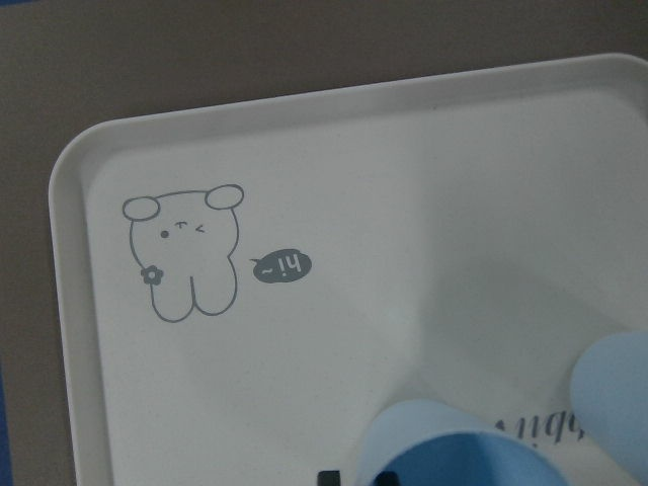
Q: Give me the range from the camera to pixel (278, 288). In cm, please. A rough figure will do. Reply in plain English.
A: The depth of pixel (278, 288) is 23 centimeters.
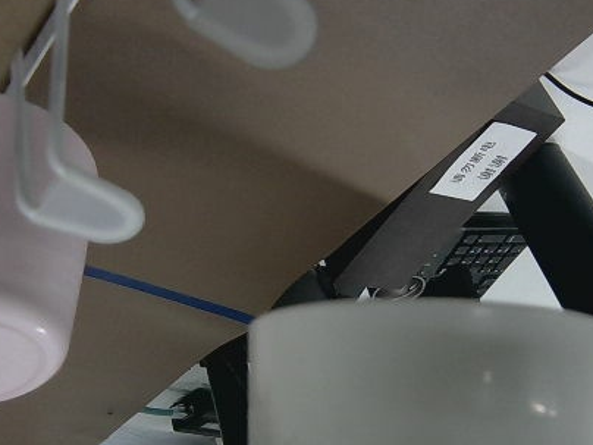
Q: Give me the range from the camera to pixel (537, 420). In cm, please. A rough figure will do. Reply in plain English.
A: The depth of pixel (537, 420) is 11 centimeters.
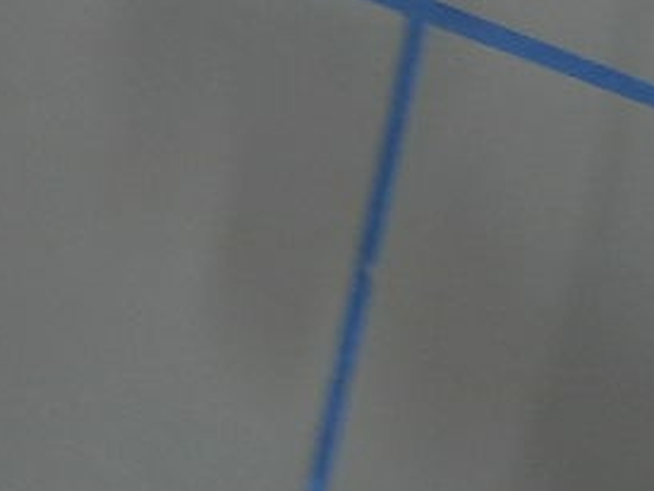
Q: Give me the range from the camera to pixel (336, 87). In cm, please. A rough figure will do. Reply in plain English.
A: The depth of pixel (336, 87) is 38 centimeters.
